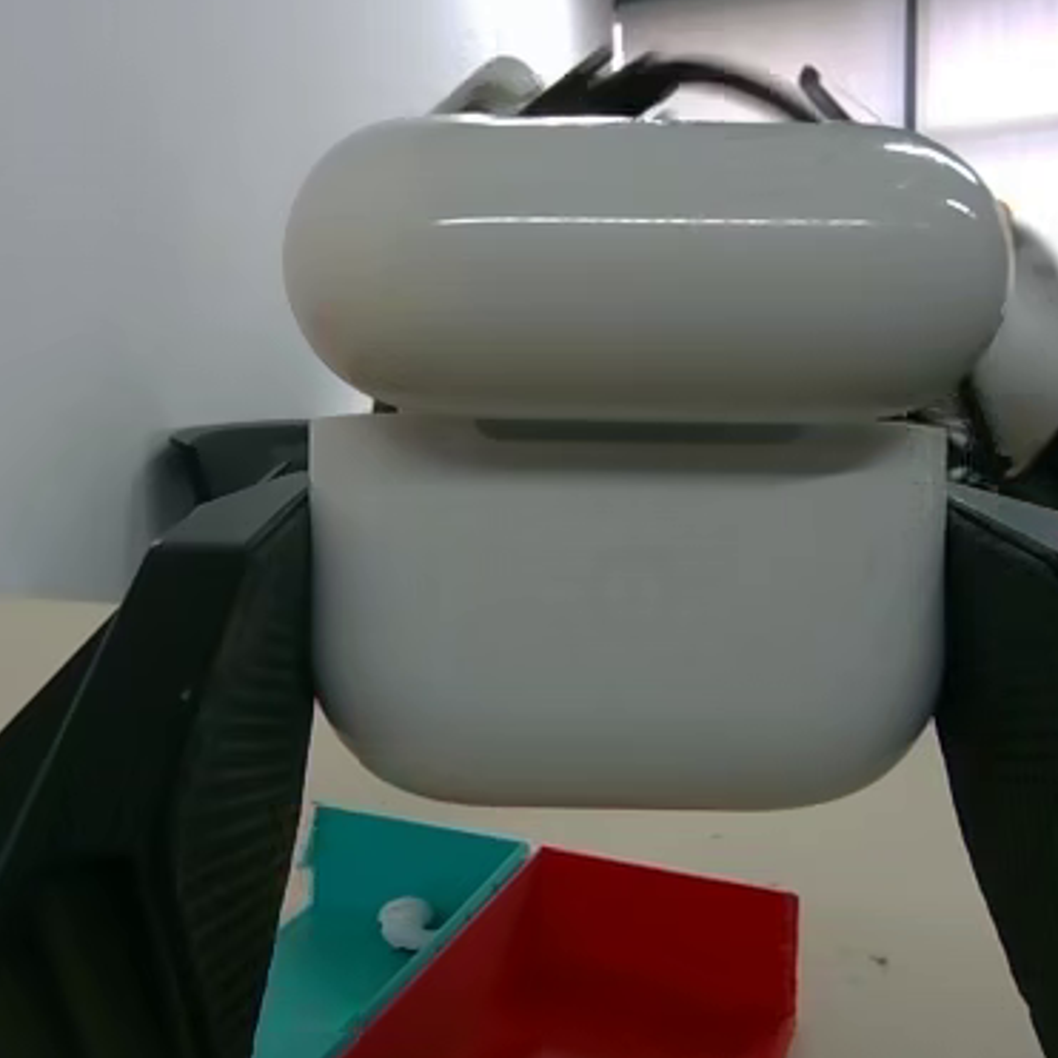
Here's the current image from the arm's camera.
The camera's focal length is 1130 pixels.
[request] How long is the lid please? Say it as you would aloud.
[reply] five centimetres
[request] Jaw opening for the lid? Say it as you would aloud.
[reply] two centimetres
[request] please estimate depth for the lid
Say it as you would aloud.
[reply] eight centimetres
